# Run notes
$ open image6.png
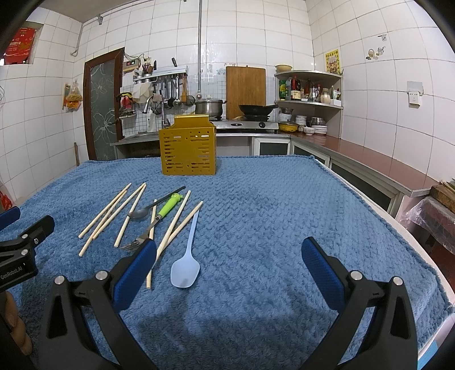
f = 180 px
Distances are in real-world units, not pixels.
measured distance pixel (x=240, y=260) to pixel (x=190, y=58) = 195.6 centimeters
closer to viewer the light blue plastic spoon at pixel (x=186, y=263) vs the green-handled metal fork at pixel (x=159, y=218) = the light blue plastic spoon
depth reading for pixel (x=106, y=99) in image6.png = 153.0 centimeters
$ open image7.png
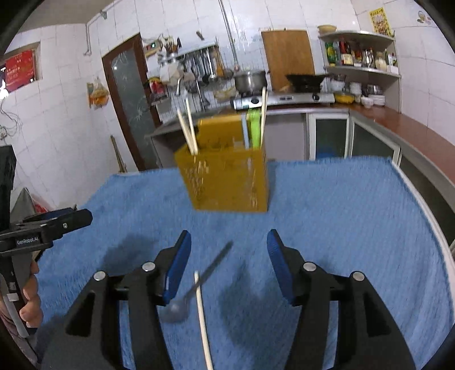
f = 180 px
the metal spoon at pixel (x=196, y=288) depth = 20.5 centimeters
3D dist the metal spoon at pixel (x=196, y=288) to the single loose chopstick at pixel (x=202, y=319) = 4.8 centimeters
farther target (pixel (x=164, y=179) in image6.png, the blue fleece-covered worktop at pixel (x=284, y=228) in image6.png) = pixel (x=164, y=179) in image6.png
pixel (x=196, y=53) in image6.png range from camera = 143.7 centimeters
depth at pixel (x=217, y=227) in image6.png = 26.6 centimeters
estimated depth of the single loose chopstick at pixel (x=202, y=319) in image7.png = 16.6 centimeters
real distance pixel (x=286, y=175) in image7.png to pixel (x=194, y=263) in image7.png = 27.1 centimeters
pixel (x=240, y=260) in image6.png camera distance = 20.4 centimeters
